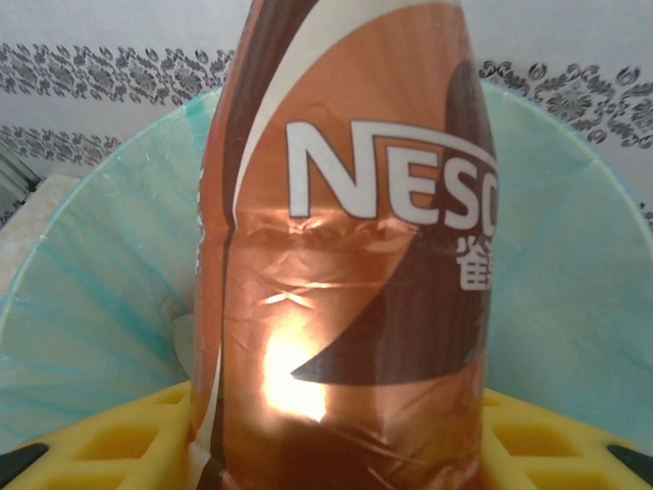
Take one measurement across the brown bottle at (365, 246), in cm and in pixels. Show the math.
Actual span ≈ 4.6 cm
Endpoints: (202, 238), (491, 253)
Span in the image = sqrt((491 - 202)^2 + (253 - 238)^2) = 289 px
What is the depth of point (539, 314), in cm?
19.5
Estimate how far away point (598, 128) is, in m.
0.32
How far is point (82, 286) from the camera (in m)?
0.20
